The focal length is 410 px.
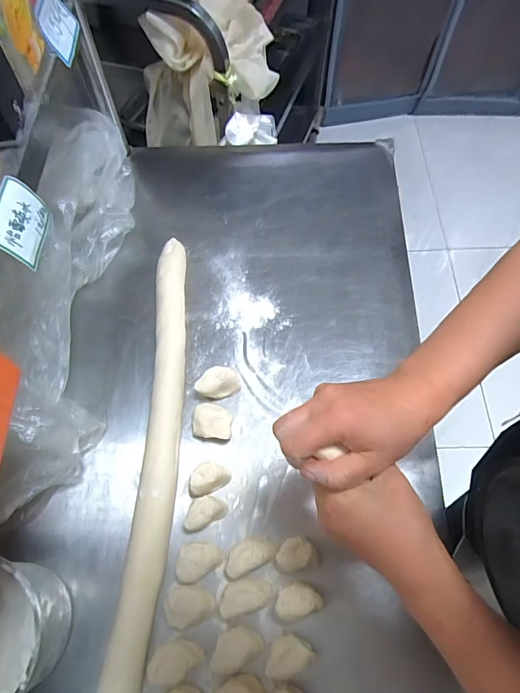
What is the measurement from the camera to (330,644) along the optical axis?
44.8 centimetres

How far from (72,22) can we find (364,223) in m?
0.50

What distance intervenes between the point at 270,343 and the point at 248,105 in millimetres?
581

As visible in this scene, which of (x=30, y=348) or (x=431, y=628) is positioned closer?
(x=431, y=628)

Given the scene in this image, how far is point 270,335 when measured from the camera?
0.63 m

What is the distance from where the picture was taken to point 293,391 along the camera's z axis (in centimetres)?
59.6

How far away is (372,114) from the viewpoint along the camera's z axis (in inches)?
80.69

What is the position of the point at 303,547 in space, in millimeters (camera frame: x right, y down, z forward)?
(51, 237, 462)

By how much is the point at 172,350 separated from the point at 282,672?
408mm

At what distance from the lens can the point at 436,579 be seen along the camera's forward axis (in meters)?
0.28

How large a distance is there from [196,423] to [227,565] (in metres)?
0.18

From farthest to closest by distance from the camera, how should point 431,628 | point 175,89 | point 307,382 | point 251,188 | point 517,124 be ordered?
point 517,124 → point 175,89 → point 251,188 → point 307,382 → point 431,628

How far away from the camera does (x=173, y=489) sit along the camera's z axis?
1.611 ft

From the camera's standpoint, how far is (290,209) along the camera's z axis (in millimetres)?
734

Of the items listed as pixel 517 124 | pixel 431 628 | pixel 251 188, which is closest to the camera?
pixel 431 628

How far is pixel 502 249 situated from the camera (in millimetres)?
1752

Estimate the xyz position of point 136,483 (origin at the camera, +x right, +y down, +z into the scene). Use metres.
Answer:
(-0.167, 0.185, 0.527)

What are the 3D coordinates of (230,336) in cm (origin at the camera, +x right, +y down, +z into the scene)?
(-4.6, -1.2, 63.0)

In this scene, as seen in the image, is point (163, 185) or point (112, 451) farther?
point (163, 185)

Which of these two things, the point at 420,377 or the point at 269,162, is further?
the point at 269,162

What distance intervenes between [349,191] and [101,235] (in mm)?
434

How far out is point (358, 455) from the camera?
312 millimetres

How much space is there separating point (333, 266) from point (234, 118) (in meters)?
0.45
